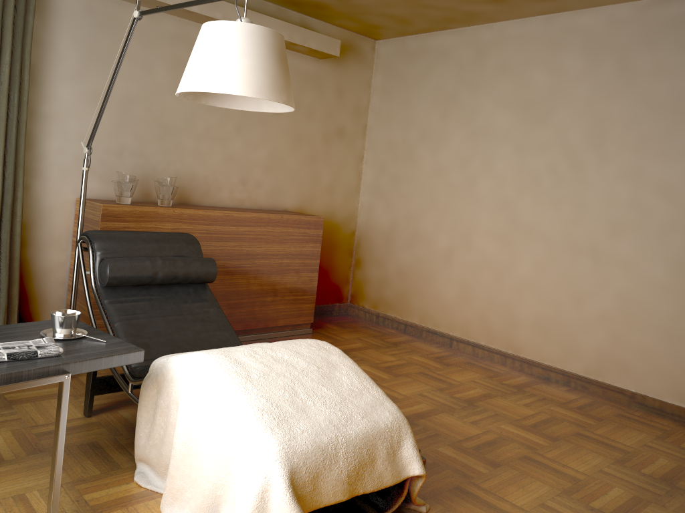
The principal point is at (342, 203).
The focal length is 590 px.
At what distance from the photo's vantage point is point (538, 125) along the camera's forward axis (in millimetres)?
4096

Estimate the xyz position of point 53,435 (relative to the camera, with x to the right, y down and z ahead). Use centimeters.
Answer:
(-118, 95, 242)

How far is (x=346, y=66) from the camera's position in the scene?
5.08 meters

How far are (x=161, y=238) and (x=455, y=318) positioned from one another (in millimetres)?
2425

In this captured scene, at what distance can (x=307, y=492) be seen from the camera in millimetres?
1704

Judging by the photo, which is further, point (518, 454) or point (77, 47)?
point (77, 47)

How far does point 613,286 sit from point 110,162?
3266 mm

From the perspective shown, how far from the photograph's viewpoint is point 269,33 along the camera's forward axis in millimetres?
2136

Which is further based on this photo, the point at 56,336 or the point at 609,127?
the point at 609,127

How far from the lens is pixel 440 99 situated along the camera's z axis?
4730 mm

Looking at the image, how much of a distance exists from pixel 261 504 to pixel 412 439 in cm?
60

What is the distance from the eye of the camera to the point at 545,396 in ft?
11.8

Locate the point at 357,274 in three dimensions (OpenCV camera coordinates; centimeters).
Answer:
(13, 64, 530)

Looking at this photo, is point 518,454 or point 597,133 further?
point 597,133

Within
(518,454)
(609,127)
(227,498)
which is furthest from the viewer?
(609,127)

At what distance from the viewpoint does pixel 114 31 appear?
3729mm

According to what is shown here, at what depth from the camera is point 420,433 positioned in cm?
283

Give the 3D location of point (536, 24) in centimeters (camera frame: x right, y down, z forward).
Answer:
(137, -126, 415)

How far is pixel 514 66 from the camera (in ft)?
14.0

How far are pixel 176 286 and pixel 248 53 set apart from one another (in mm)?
1361

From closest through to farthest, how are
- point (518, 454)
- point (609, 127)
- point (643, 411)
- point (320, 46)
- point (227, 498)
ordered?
point (227, 498), point (518, 454), point (643, 411), point (609, 127), point (320, 46)

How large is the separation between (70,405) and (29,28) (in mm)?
1992

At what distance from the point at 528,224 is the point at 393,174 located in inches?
52.8
